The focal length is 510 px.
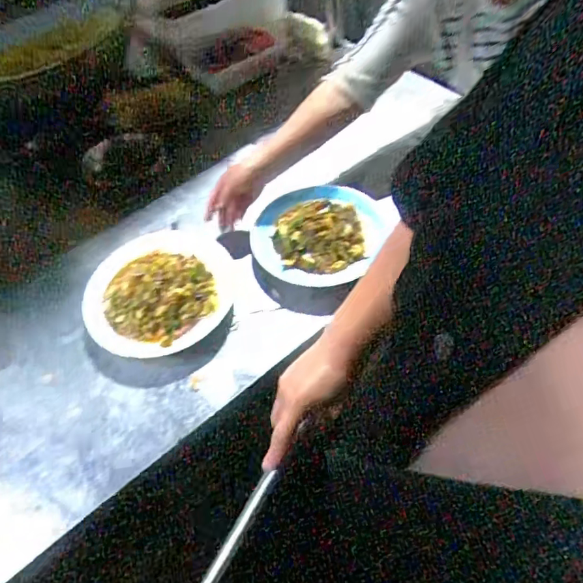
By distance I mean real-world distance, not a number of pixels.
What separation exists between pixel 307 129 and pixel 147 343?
0.496 m

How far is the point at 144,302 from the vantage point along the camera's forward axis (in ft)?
2.751

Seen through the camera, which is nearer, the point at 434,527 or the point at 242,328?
the point at 434,527

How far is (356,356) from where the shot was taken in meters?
0.584

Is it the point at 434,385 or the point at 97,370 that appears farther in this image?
the point at 97,370

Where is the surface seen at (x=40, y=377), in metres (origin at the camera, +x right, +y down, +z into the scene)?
(-0.410, 0.141, 0.839)

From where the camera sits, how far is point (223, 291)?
88.0 cm

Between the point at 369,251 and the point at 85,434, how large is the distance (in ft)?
1.797

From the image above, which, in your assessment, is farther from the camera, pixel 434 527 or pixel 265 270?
pixel 265 270

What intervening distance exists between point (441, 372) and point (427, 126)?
2.266 ft

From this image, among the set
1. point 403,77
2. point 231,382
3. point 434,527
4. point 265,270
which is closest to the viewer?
point 434,527

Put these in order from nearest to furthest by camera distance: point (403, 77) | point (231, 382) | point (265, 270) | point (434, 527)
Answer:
point (434, 527), point (231, 382), point (265, 270), point (403, 77)

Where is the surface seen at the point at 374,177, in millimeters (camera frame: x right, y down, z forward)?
(177, -244, 1098)

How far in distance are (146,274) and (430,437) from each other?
523mm

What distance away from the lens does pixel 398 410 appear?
0.585m

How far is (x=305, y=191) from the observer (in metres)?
1.003

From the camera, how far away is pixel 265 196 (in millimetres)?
966

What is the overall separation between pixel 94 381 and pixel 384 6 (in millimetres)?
796

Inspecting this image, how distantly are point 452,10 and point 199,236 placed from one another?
606 mm

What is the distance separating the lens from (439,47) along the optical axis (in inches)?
38.07

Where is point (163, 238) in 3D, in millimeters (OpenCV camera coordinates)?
(-237, -98, 950)

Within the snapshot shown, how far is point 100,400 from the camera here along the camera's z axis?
808 mm

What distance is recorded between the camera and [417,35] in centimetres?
93.7
